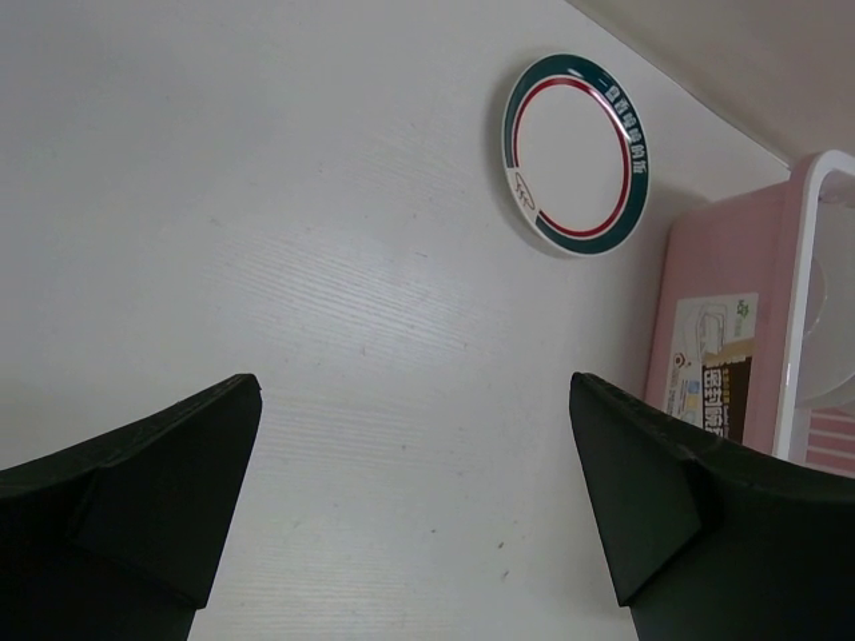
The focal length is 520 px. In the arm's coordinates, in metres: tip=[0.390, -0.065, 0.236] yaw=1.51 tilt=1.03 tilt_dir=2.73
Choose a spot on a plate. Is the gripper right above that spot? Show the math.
Plate: pixel (575, 143)
Spot straight below the gripper: (256, 367)
Gap right in the image ≈ 0.275 m
Gap up in the image ≈ 0.197 m
Image right, in the arm's axes = (cos(yaw), sin(yaw)) = (cos(1.51), sin(1.51)) = (0.061, 0.998)
Image up, in the arm's axes = (-sin(yaw), cos(yaw)) = (-0.998, 0.061)
Move = gap right · image right + gap up · image up = 0.275 · (0.061, 0.998) + 0.197 · (-0.998, 0.061) = (-0.180, 0.286) m
Goal = tip + move = (0.390, -0.065) + (-0.180, 0.286) = (0.210, 0.221) m
Distance to move = √((-0.180)² + 0.286²) = 0.338 m
Lined up (within 0.02 m)? 0.338 ≥ 0.02, so no
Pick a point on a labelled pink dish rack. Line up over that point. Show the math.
Labelled pink dish rack: pixel (752, 359)
Spot straight below the gripper: (256, 367)
Gap right in the image ≈ 0.369 m
Gap up in the image ≈ 0.000 m
Image right, in the arm's axes = (cos(yaw), sin(yaw)) = (cos(1.51), sin(1.51)) = (0.061, 0.998)
Image up, in the arm's axes = (-sin(yaw), cos(yaw)) = (-0.998, 0.061)
Move = gap right · image right + gap up · image up = 0.369 · (0.061, 0.998) + 0.000 · (-0.998, 0.061) = (0.023, 0.368) m
Goal = tip + move = (0.390, -0.065) + (0.023, 0.368) = (0.413, 0.303) m
Distance to move = √(0.023² + 0.368²) = 0.369 m
Already lined up (within 0.02 m)? 0.369 ≥ 0.02, so no
